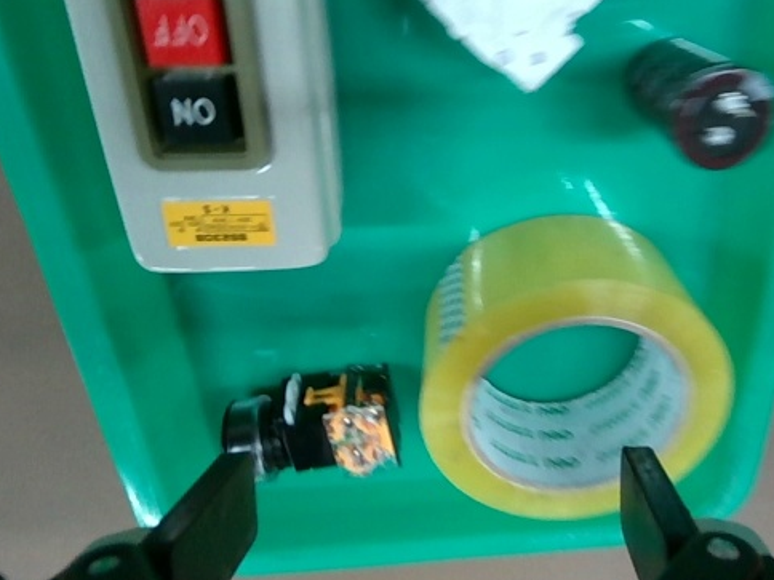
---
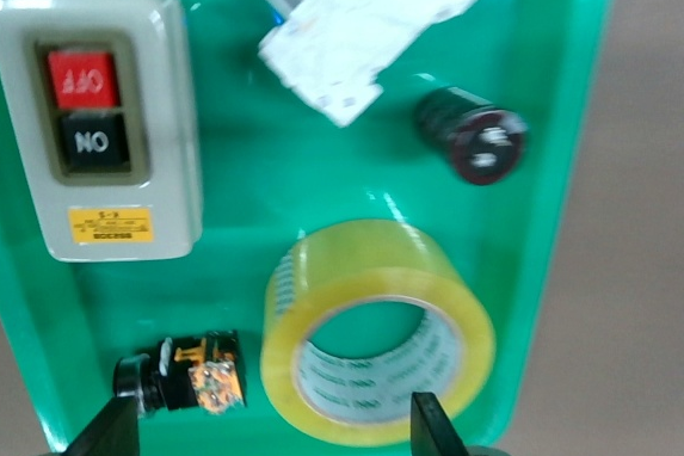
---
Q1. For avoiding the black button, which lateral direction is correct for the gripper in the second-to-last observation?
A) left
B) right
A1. A

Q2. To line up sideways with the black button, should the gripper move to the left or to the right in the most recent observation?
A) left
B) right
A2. B

